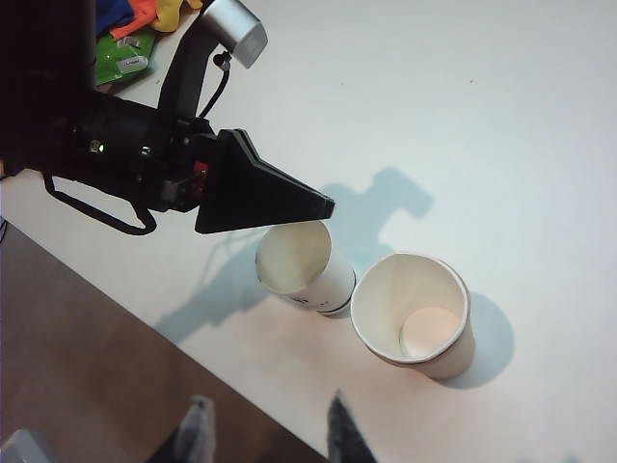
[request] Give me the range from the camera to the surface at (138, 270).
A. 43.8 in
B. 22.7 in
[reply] B. 22.7 in
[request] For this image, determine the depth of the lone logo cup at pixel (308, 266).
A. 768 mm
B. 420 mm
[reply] B. 420 mm
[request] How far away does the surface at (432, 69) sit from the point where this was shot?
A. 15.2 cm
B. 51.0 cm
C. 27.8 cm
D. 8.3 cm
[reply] B. 51.0 cm
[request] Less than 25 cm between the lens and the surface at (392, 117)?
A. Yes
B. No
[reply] B. No
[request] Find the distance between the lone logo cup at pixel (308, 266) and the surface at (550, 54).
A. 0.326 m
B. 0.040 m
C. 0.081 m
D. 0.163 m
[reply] A. 0.326 m
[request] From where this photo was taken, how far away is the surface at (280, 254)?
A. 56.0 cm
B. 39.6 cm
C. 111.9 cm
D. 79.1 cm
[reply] B. 39.6 cm
